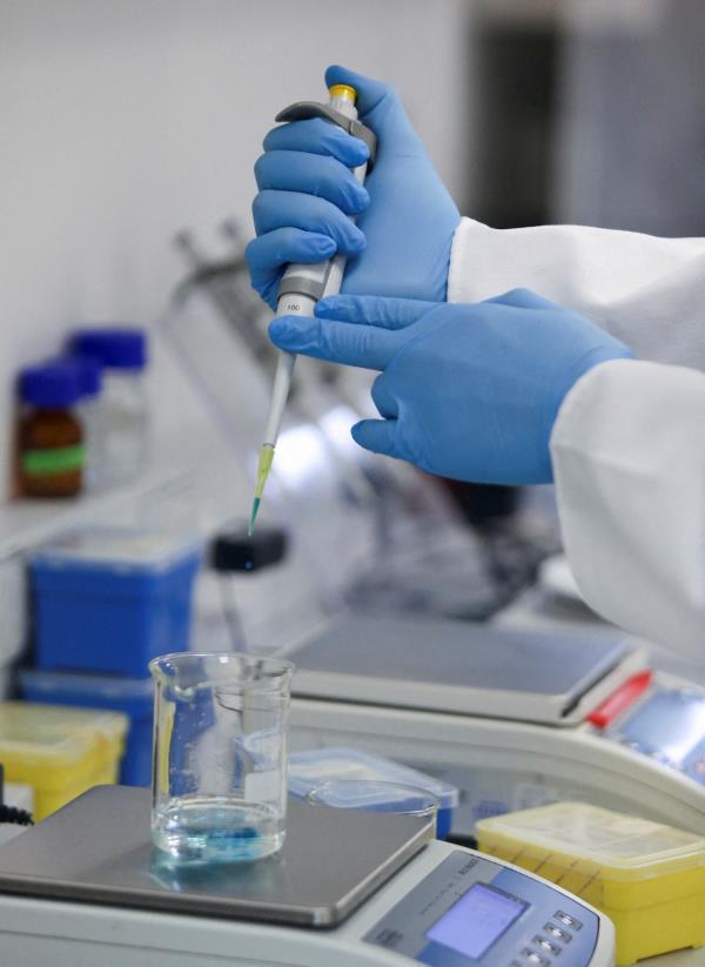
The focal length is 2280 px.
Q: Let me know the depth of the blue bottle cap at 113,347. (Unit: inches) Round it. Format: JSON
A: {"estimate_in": 68}
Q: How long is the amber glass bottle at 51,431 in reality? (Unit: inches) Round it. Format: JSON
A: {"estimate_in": 4}
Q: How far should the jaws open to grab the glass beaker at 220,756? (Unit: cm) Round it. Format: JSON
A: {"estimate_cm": 6}
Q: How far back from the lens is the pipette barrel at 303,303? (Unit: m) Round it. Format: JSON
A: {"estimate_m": 1.20}
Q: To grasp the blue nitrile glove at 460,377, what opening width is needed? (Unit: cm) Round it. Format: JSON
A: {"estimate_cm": 9}
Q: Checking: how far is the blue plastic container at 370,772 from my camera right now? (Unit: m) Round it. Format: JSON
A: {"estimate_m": 1.25}
